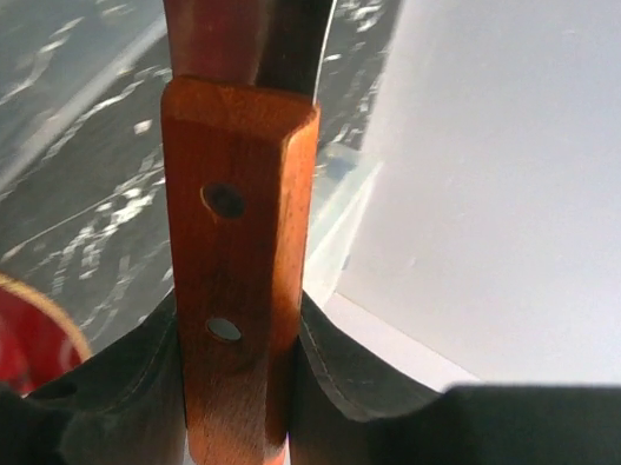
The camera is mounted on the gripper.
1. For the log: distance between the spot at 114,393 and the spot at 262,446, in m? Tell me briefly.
The real-world distance between the spot at 114,393 and the spot at 262,446 is approximately 0.049 m.
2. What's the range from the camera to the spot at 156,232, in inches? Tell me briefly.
The spot at 156,232 has a depth from the camera of 8.8 in.
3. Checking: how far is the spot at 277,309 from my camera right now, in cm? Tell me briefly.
Seen from the camera, the spot at 277,309 lies at a depth of 9.3 cm.
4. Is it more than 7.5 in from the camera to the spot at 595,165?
yes
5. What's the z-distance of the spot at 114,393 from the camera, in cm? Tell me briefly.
In this image, the depth of the spot at 114,393 is roughly 6.8 cm.
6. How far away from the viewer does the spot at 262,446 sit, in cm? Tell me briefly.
The spot at 262,446 lies at roughly 10.8 cm from the camera.
